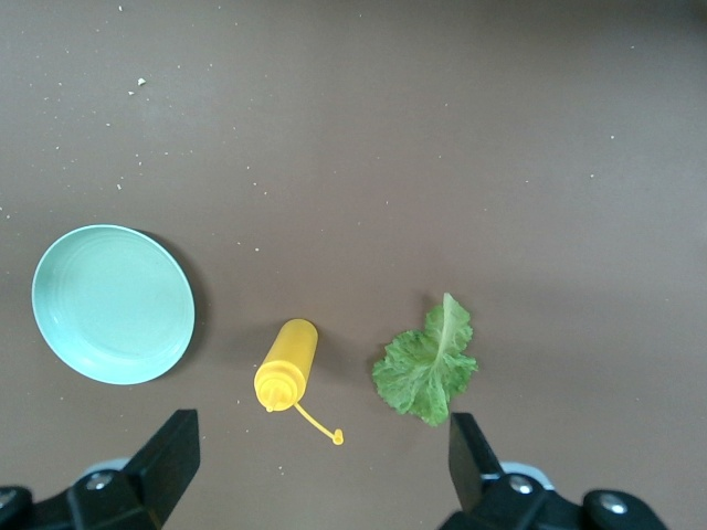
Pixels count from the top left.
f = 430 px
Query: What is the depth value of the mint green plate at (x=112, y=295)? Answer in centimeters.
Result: I'd say 52.3 cm.
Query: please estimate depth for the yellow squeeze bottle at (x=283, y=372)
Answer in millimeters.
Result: The depth is 383 mm.
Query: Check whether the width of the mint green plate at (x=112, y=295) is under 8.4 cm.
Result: no
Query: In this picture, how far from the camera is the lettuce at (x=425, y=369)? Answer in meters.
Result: 0.508 m or so.
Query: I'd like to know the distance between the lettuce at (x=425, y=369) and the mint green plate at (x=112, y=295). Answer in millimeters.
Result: Around 393 mm, point to point.
